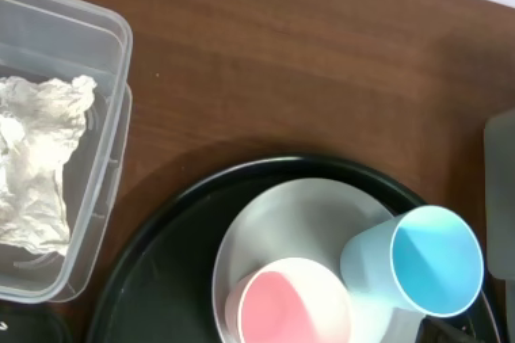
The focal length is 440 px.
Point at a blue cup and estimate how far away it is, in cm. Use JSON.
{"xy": [412, 260], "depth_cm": 36.1}
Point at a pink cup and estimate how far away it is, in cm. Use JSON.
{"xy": [289, 301], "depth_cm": 28.7}
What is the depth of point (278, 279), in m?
0.286
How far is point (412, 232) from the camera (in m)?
0.354
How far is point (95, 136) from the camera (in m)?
0.358
